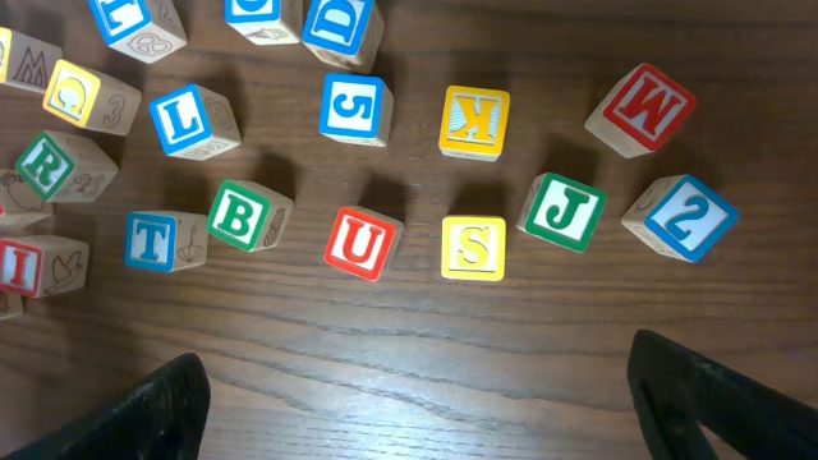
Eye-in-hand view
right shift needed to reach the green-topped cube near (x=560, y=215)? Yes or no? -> Yes.
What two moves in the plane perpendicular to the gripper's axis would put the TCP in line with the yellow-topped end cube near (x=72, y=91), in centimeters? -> The gripper should go 18.5cm to the left and 4.6cm up.
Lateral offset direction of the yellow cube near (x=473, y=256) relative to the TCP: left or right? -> Right, that's it.
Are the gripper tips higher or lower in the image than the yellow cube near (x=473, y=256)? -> In the image, the gripper tips appear lower than the yellow cube near (x=473, y=256).
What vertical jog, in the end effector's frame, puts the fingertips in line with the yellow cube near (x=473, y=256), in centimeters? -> The TCP, moving up or down in the gripper's frame to center on the yellow cube near (x=473, y=256), needs to go 2.4cm down.
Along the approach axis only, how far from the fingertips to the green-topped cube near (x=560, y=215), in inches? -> The green-topped cube near (x=560, y=215): 4.2in.
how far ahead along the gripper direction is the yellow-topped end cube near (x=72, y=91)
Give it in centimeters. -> Approximately 16.4cm.
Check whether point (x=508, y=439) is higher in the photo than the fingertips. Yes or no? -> No.
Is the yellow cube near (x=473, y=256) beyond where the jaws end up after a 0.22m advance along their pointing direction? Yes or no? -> No.
